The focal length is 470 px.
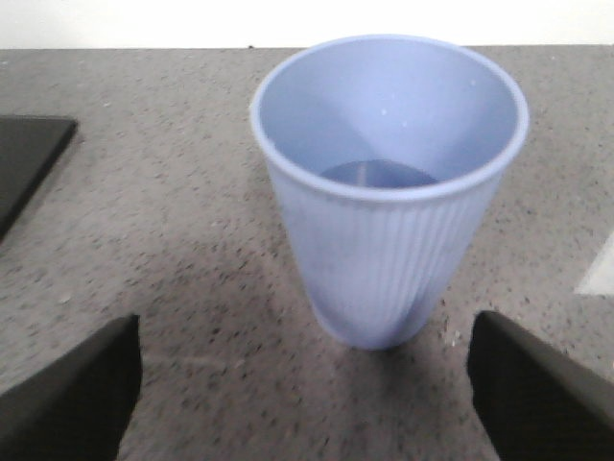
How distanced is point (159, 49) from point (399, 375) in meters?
0.324

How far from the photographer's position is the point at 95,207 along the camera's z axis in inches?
10.69

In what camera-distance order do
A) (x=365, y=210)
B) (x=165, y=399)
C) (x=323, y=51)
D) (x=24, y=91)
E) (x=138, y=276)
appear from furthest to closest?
(x=24, y=91), (x=138, y=276), (x=165, y=399), (x=323, y=51), (x=365, y=210)

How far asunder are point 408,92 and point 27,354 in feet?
0.647

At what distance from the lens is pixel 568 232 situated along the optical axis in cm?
24.1

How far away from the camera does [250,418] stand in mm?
186

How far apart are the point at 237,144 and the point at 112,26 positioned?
0.577ft

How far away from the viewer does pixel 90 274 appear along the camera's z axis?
239 mm

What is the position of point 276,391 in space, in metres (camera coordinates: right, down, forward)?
(-0.014, 0.070, 0.192)

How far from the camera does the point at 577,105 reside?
310 millimetres

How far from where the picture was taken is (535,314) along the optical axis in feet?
0.691

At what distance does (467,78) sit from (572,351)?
12.3 cm

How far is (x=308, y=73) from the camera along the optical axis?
16.9cm

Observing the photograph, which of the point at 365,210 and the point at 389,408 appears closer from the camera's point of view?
the point at 365,210

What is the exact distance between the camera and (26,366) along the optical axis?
207 millimetres

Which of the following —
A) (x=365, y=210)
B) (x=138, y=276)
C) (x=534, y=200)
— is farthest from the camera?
(x=534, y=200)

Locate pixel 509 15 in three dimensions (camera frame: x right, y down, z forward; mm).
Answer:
(145, -149, 345)

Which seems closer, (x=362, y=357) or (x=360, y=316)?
(x=360, y=316)

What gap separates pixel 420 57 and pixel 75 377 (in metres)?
0.145

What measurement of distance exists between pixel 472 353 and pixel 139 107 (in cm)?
30.1

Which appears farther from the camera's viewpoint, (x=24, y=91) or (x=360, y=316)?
(x=24, y=91)

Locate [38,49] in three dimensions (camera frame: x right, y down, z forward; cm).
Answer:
(-23.1, -14.5, 40.3)

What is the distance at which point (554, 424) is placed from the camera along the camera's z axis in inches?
3.03
